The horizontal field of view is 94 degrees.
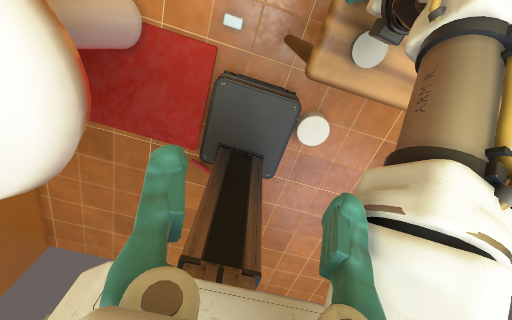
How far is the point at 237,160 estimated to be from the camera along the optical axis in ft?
3.631

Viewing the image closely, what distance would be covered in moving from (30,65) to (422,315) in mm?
418

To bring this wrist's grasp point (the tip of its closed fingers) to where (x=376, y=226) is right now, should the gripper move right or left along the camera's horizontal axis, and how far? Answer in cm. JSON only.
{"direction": "right", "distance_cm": 5.4}

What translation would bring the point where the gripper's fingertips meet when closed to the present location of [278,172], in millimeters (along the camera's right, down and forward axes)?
(143, 67, 1419)

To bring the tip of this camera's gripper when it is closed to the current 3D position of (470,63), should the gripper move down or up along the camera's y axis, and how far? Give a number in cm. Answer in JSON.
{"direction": "up", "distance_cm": 6.9}

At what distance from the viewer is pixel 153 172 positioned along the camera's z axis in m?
0.096

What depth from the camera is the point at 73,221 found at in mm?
1813

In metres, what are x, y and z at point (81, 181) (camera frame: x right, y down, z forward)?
(-1.179, 0.145, 1.625)

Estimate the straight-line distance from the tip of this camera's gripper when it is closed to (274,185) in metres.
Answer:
1.483

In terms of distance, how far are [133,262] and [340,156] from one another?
4.955ft

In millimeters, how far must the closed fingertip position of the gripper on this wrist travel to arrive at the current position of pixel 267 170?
1126

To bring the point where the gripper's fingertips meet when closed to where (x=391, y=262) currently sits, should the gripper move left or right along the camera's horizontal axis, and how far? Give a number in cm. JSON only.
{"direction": "right", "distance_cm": 5.6}

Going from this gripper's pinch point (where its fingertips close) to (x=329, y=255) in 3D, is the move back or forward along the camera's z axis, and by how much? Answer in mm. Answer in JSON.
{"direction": "back", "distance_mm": 28}

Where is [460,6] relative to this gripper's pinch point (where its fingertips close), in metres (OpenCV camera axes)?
(0.127, -0.110, 0.029)

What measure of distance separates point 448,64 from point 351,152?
138.8 centimetres

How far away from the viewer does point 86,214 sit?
1.773 meters

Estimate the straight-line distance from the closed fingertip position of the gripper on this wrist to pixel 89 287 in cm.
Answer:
28.3

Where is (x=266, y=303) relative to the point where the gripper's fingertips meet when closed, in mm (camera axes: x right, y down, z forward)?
(12, 175, 194)

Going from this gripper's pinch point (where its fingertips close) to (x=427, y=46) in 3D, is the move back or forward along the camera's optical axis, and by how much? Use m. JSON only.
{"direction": "forward", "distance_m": 0.044}

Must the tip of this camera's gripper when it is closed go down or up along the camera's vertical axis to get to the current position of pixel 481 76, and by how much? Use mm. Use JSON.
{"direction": "up", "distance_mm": 60}
